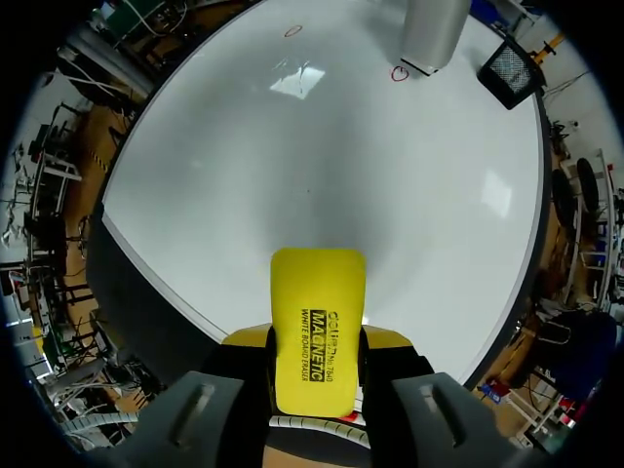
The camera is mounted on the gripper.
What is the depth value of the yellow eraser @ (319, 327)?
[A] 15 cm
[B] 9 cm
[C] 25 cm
B
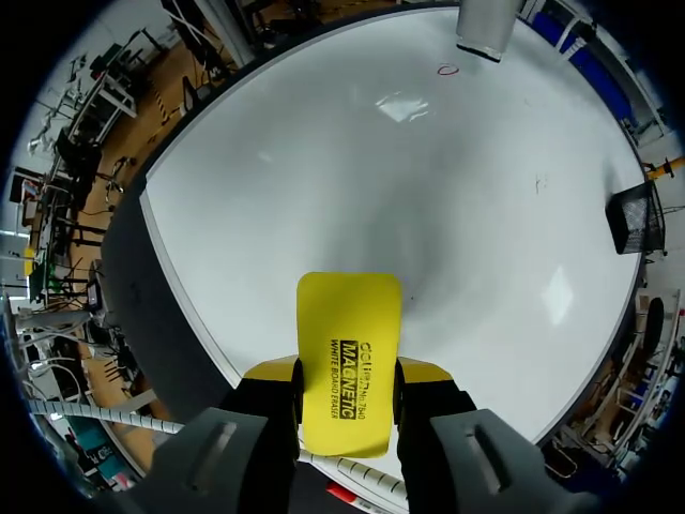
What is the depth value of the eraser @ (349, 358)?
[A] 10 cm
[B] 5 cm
A
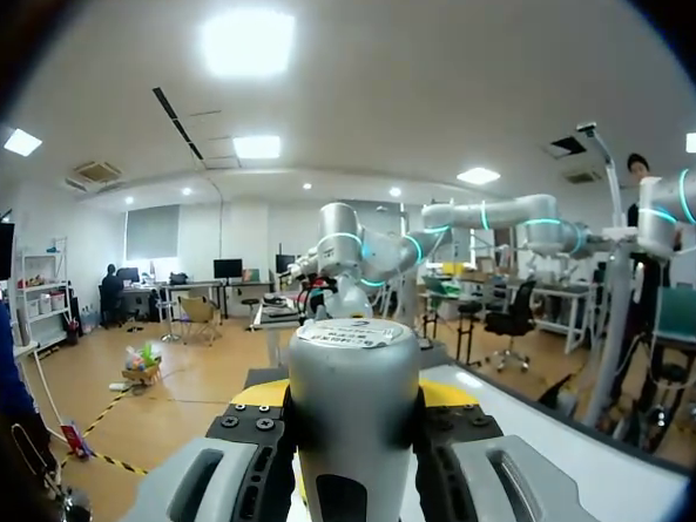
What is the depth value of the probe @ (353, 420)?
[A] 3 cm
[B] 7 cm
B
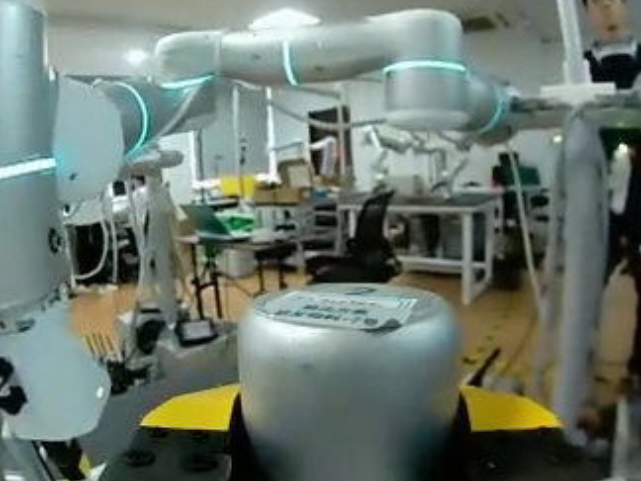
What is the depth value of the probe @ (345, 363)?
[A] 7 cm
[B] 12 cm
A
